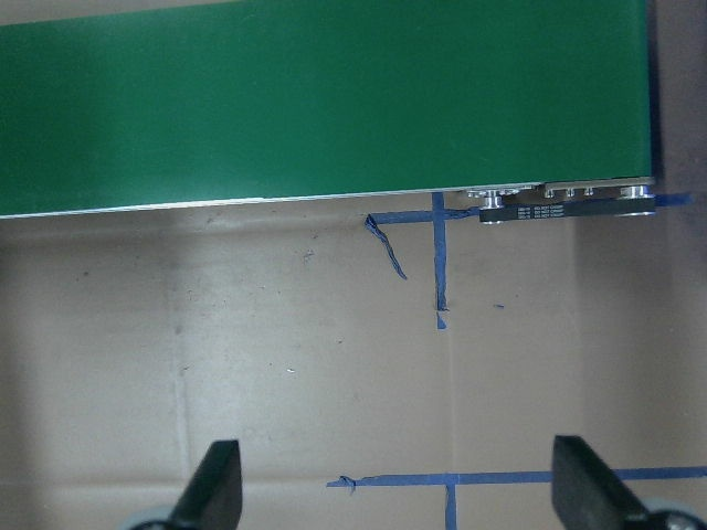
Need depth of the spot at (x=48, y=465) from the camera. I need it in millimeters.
Close to 494mm.

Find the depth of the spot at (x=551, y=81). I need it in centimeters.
The camera is 37.3cm from the spot at (x=551, y=81).

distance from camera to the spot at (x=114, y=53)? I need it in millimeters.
Maybe 397mm.

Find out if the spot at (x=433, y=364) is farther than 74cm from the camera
No

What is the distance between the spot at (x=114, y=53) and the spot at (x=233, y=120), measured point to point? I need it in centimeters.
Somewhere around 10.9cm.

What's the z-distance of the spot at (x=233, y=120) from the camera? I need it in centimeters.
I'd say 39.2cm.

